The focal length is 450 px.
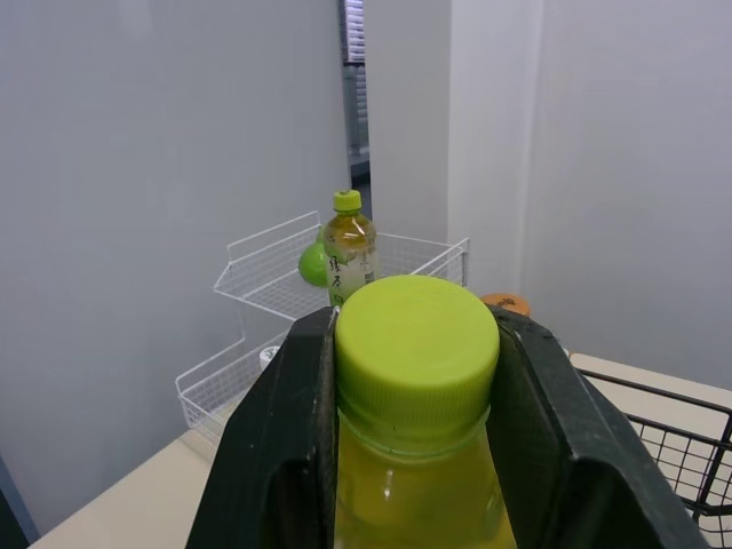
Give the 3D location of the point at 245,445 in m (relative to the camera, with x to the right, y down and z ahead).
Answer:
(-0.017, 0.024, 0.062)

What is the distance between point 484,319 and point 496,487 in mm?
38

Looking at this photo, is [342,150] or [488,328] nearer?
[488,328]

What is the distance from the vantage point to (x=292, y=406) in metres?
0.065

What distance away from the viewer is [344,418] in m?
0.087

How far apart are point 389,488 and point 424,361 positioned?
1.19 inches

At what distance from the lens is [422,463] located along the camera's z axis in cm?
8.3

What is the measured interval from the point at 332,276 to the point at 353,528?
43.5cm

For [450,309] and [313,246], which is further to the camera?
[313,246]

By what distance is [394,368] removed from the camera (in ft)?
0.247

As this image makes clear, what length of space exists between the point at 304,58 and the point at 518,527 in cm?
89.4

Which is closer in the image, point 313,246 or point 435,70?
point 313,246

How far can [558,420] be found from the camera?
0.062m

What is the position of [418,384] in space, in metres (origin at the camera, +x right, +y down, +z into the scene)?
(0.008, 0.018, 0.072)

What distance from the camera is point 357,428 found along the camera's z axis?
0.085m

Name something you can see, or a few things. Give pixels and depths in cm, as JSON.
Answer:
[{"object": "lime cap", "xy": [416, 342], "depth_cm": 8.0}]

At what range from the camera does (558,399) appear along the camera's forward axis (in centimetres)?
6.4

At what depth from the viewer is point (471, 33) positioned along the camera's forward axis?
834 millimetres
